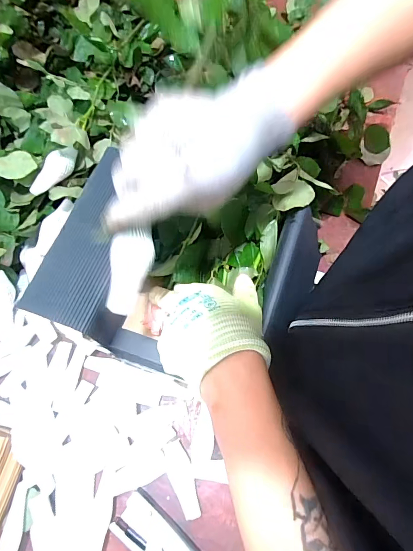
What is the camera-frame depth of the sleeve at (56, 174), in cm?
46.0
